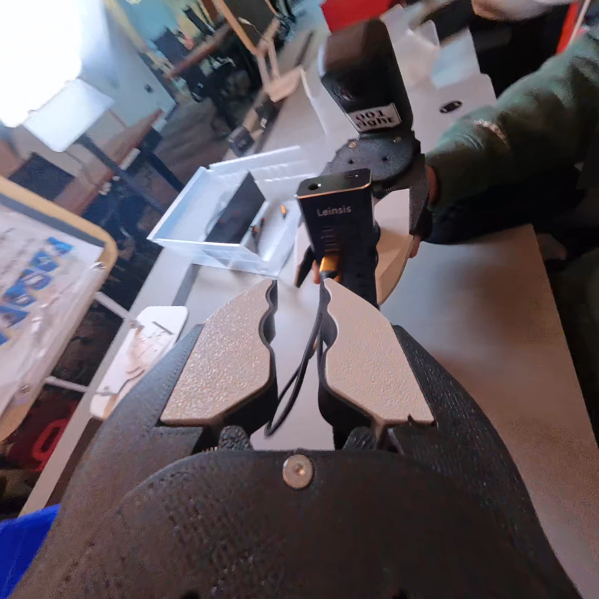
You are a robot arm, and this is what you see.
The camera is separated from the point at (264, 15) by 88.7 centimeters.
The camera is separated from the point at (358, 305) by 10.6 centimeters.
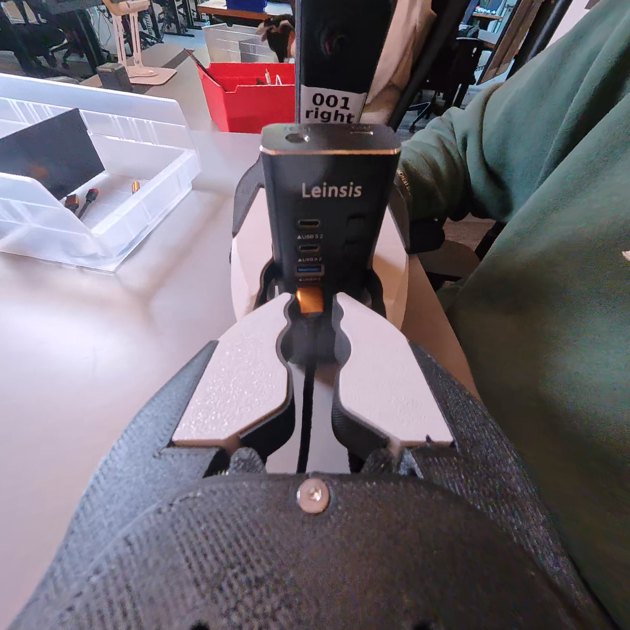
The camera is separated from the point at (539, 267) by 21.5 centimeters.
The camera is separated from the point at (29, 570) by 14.1 centimeters.
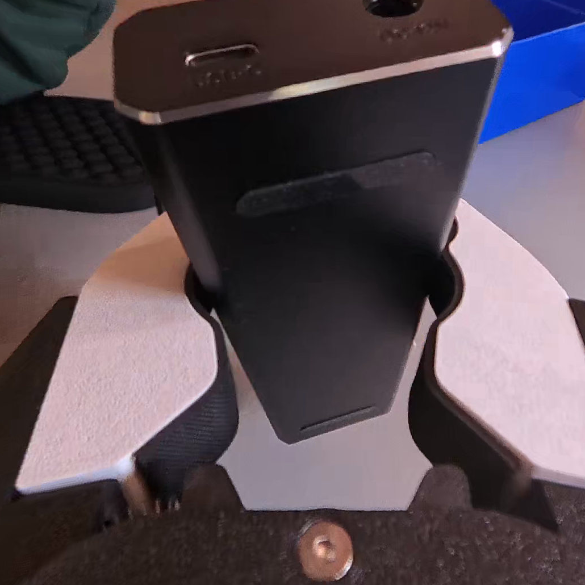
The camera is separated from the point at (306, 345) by 10.7 centimeters.
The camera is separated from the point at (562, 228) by 32.5 centimeters.
